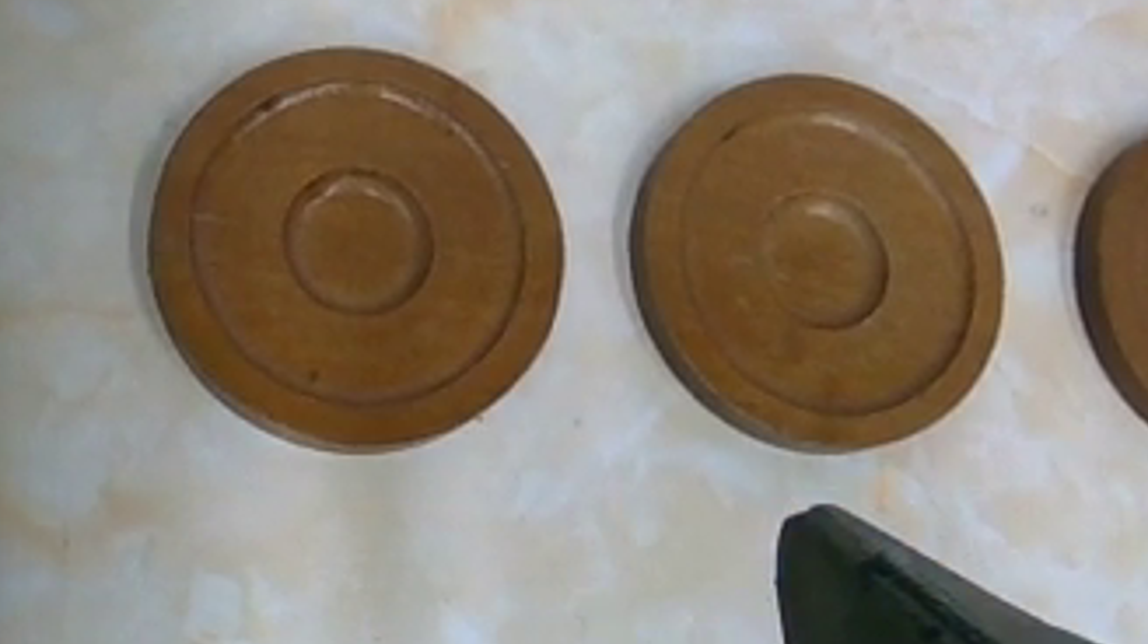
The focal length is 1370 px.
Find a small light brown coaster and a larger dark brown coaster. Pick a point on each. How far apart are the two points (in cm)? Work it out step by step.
Small light brown coaster: at (813, 243), depth ≈ 38.7 cm
Larger dark brown coaster: at (351, 250), depth ≈ 36.2 cm
Difference across the image ≈ 13.1 cm
Depth difference = 38.7 − 36.2 = 2.5 cm
Distance = √(difference across the image² + depth difference²) = √(13.1² + 2.5²) = 13.3 cm
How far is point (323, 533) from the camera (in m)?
0.350
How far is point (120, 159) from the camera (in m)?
0.363
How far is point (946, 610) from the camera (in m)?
0.110
